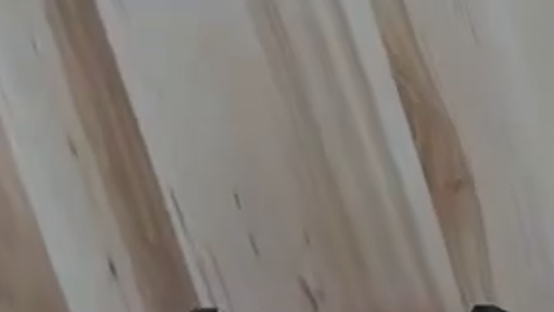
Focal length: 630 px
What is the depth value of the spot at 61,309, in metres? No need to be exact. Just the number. 0.22
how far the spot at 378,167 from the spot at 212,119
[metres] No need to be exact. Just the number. 0.06
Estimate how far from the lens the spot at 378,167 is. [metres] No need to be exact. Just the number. 0.22
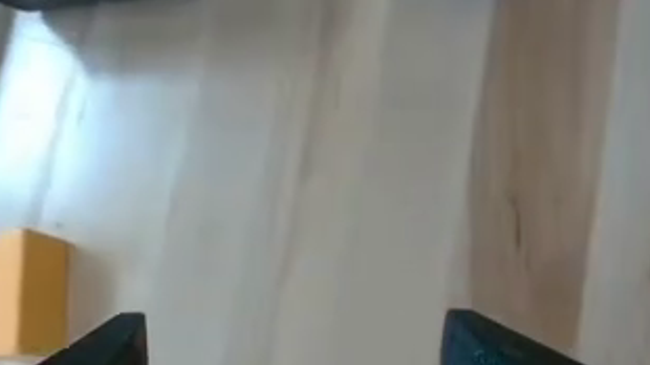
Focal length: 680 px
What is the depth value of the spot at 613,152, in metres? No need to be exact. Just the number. 0.24
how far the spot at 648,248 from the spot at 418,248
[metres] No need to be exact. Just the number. 0.07
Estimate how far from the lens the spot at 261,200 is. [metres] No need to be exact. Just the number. 0.29
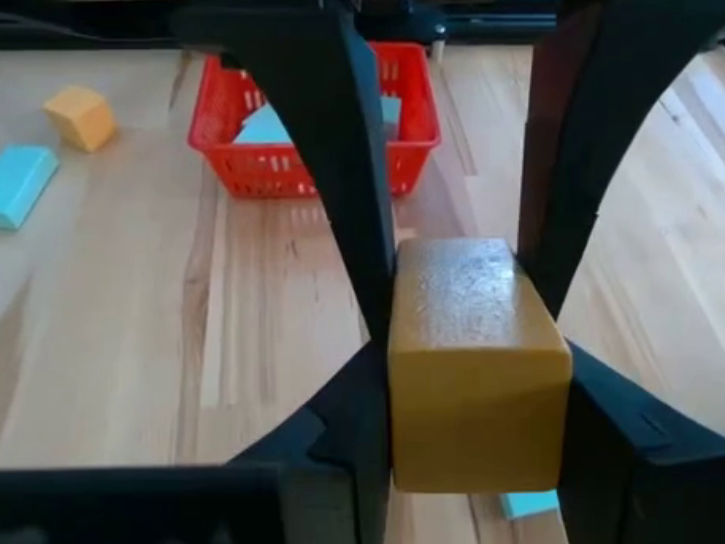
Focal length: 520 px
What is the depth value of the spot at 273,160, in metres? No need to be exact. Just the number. 0.33
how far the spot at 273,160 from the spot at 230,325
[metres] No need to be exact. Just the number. 0.10
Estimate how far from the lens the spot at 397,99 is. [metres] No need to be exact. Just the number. 0.38
